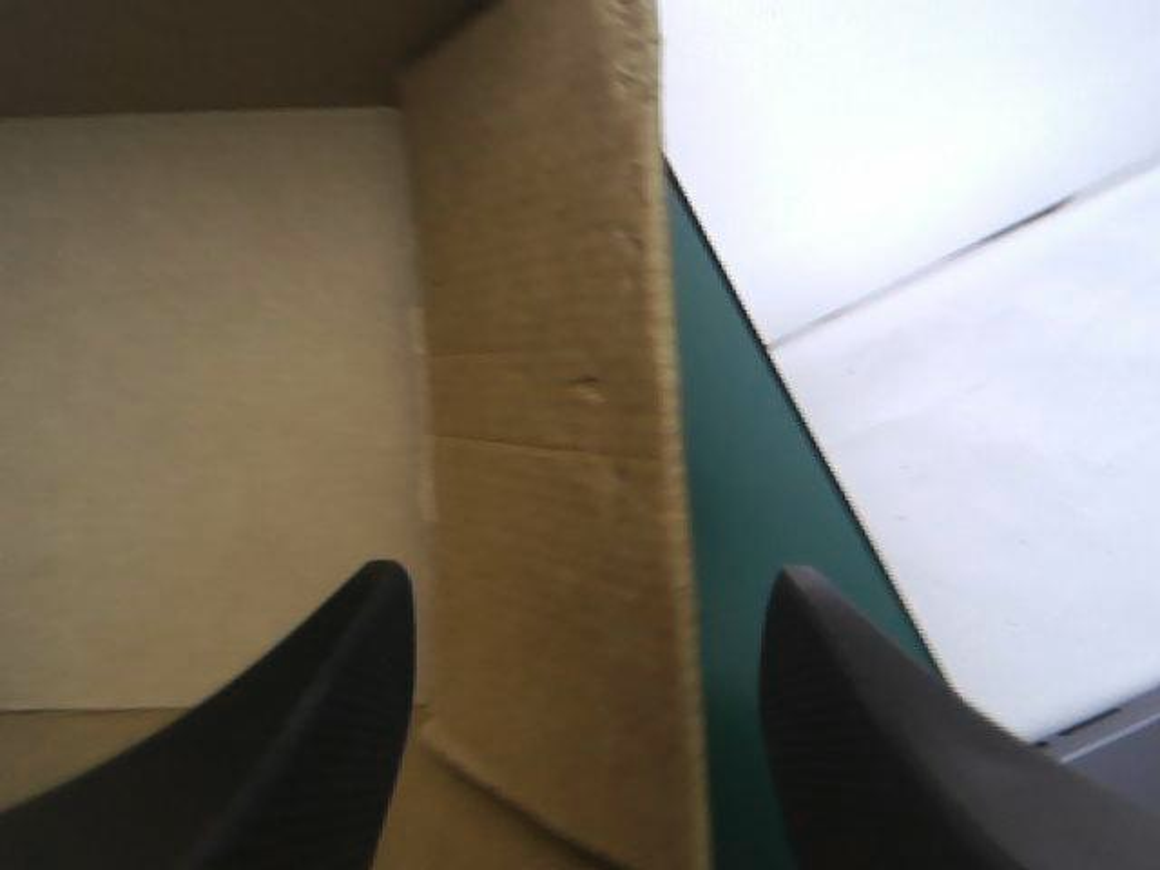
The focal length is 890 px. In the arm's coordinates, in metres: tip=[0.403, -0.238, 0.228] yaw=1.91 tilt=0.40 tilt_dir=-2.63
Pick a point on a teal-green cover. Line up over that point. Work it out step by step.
Teal-green cover: at (767, 502)
Spot straight below the gripper: (616, 508)
Gap right in the image ≈ 0.047 m
Gap up in the image ≈ 0.004 m
Image right, in the arm's axes = (cos(yaw), sin(yaw)) = (cos(1.91), sin(1.91)) = (-0.333, 0.943)
Image up, in the arm's axes = (-sin(yaw), cos(yaw)) = (-0.943, -0.333)
Move = gap right × image right + gap up × image up = 0.047 × (-0.333, 0.943) + 0.004 × (-0.943, -0.333) = (-0.019, 0.043) m
New position = tip + move = (0.403, -0.238) + (-0.019, 0.043) = (0.384, -0.195) m
Length of the move = √((-0.019)² + 0.043²) = 0.047 m
Lined up before moving (within 0.02 m)? 0.047 ≥ 0.02, so no
